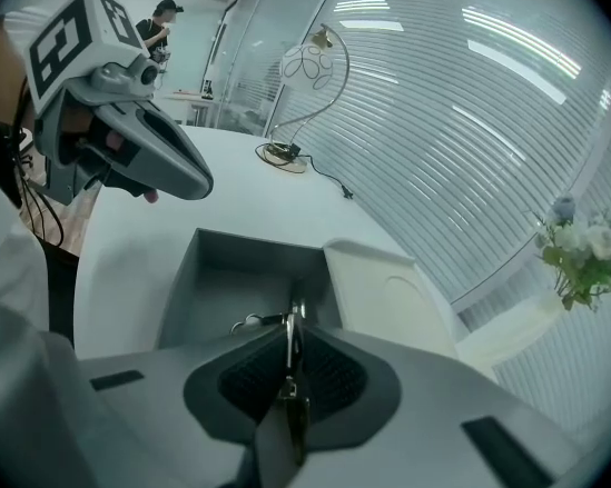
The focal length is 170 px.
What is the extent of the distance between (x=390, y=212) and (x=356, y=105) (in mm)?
378

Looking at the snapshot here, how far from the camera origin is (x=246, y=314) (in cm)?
16.0

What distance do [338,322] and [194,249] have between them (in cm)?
13.4

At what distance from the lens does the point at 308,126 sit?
2.033 ft

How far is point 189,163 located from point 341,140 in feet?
1.850

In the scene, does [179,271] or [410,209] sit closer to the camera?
[179,271]

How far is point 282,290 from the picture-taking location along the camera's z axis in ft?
0.633

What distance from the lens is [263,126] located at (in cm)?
89.3

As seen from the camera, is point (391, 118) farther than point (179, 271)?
Yes

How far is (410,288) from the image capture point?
0.177 meters

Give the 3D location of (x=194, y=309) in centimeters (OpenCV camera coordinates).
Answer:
(-10.7, 6.5, 13.9)

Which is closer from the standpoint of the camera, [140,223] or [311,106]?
[140,223]

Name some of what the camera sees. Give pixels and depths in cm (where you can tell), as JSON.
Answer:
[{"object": "grey container", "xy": [226, 277], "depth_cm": 17.4}, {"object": "person", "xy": [163, 19]}]

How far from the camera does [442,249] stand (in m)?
0.373

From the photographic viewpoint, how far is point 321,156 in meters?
0.607

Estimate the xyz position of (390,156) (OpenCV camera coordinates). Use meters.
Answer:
(0.248, -0.251, 0.428)

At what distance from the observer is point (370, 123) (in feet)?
1.455

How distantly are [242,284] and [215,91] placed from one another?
88.37 inches
